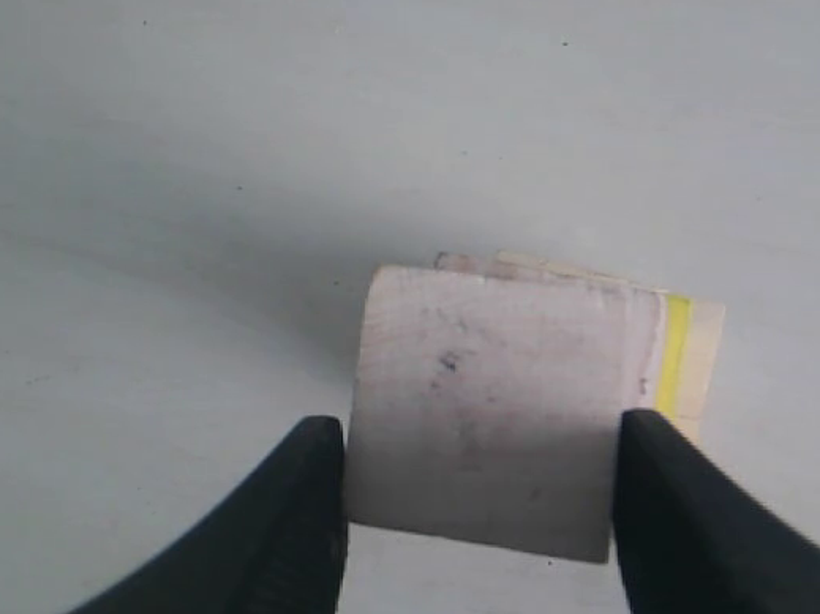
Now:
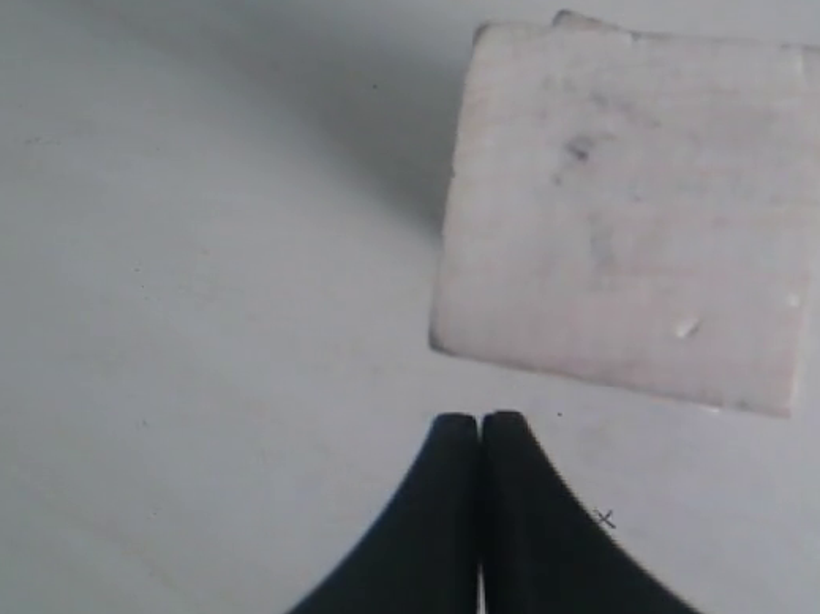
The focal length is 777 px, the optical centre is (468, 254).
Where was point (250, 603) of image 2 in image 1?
out of view
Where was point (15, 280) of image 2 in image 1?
[27, 514]
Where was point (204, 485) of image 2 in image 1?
out of view
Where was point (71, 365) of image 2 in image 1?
[87, 590]
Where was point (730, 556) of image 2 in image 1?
out of view
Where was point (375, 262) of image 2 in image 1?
hidden
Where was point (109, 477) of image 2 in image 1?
out of view
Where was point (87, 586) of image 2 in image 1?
out of view
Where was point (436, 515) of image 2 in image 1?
on the gripper
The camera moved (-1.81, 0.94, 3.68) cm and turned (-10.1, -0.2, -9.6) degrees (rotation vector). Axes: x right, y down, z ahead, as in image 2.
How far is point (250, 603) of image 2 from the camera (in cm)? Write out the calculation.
Same point in image 1: out of view, so can't triangulate
Depth by eye ~ 34.1 cm
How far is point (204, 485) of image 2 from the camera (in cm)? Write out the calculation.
Same point in image 1: out of view, so can't triangulate
Depth by eye ~ 35.1 cm
